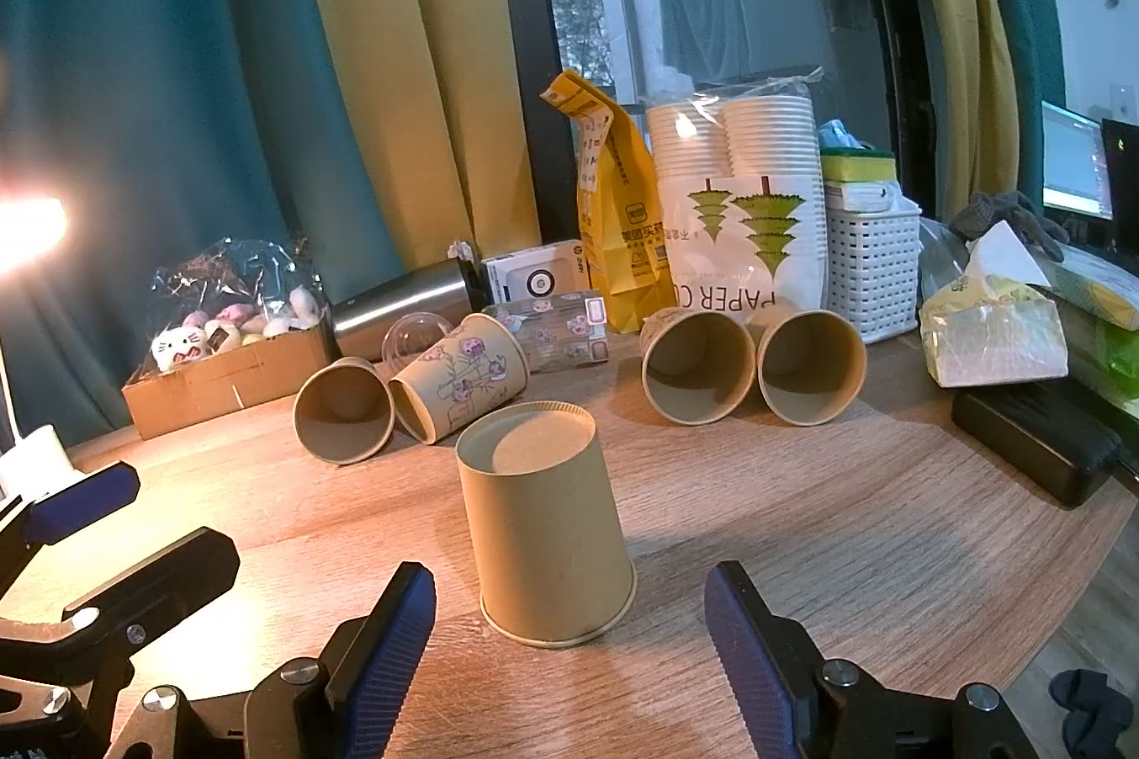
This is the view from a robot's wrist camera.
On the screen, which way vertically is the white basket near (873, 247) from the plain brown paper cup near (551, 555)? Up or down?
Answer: up
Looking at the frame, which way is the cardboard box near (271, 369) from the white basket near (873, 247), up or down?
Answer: down
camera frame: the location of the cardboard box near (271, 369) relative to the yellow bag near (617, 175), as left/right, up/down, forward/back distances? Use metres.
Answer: left 0.351 / down 0.178 / forward 0.022
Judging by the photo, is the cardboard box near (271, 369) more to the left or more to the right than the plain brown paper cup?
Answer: left
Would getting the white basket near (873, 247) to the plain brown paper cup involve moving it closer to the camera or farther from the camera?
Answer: closer
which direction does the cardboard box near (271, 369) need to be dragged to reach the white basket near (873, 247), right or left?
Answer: right
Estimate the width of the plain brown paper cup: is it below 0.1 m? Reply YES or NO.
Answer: YES.
